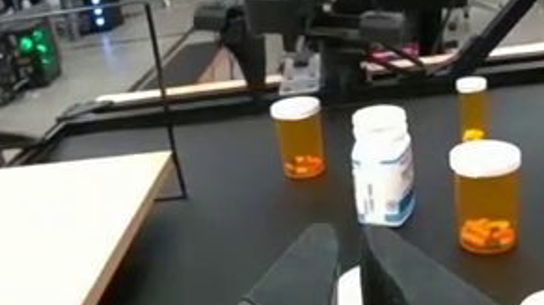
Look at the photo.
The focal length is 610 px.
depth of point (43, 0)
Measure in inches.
193.8 in
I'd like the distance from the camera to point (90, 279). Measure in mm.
368 mm
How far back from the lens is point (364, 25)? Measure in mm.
491 mm
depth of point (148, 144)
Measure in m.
0.711 m
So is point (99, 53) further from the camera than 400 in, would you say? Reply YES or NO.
NO
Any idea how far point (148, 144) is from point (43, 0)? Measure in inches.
185.2 in
